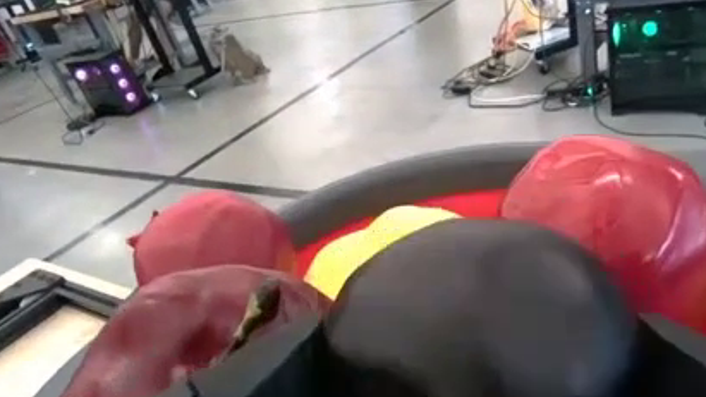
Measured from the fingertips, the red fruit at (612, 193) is 56 millimeters away.
